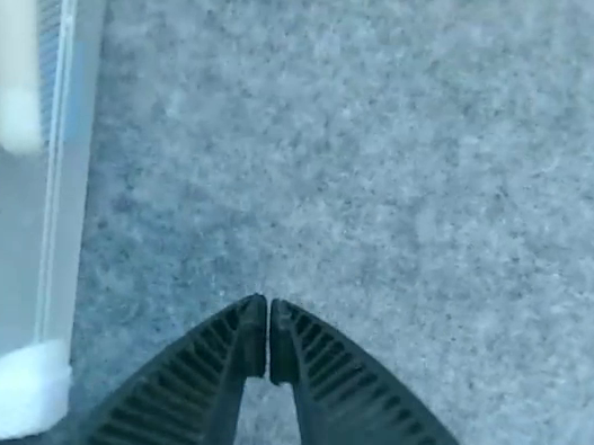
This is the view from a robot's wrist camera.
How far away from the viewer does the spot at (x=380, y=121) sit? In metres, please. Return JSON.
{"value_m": 0.149}
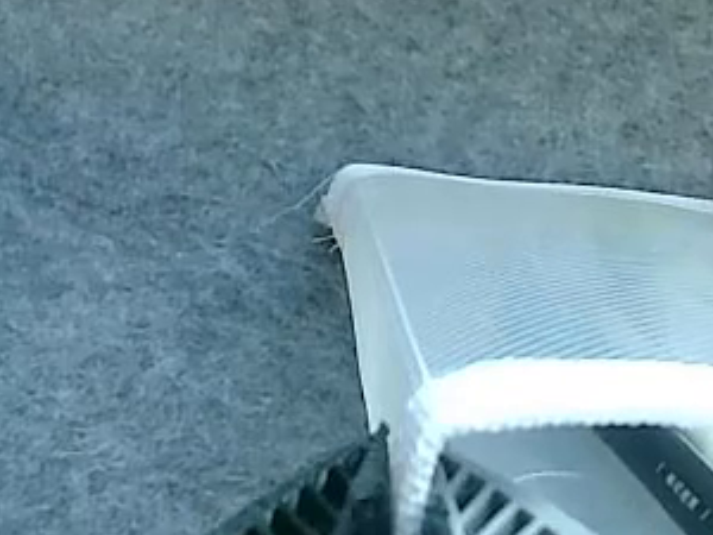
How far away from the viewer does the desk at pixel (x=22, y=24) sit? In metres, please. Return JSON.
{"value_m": 0.329}
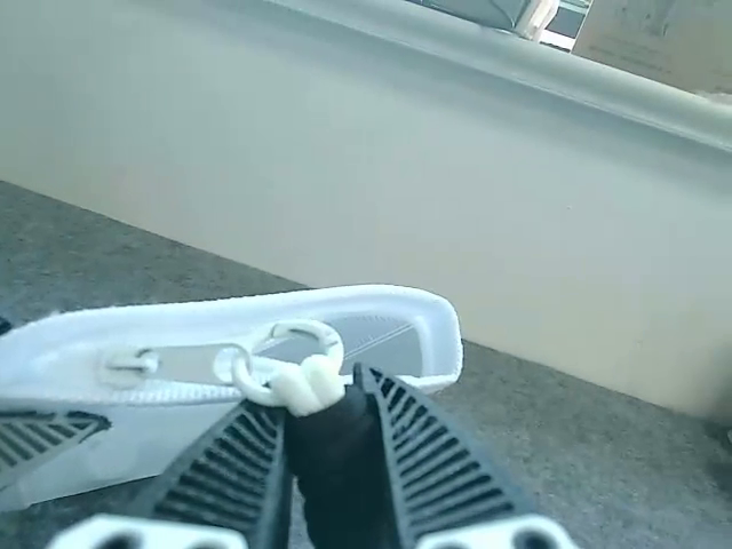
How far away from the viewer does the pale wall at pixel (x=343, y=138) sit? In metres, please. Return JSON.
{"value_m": 0.468}
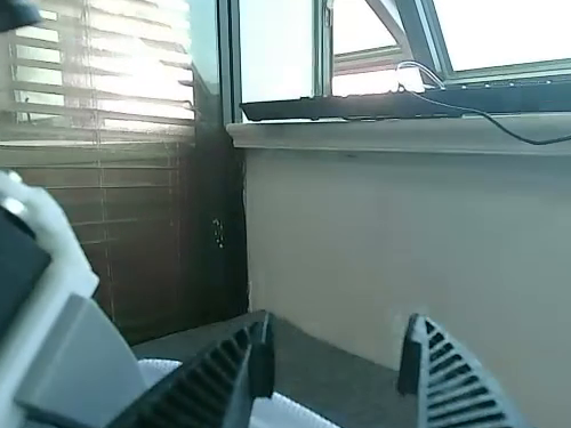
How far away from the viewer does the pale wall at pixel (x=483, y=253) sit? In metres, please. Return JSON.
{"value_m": 0.472}
